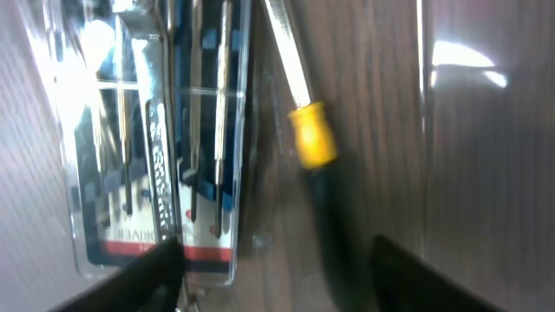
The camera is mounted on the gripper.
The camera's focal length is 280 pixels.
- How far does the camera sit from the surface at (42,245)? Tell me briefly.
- Depth: 14.5 centimeters.
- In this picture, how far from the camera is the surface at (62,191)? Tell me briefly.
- Looks like 13.7 centimeters.
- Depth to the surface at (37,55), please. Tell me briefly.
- About 12.1 centimeters from the camera.
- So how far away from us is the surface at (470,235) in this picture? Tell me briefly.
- 14.5 centimeters or so.
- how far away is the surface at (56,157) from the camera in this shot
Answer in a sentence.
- The depth is 13.3 centimeters.
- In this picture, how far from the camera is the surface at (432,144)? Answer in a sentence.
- The depth is 12.9 centimeters.
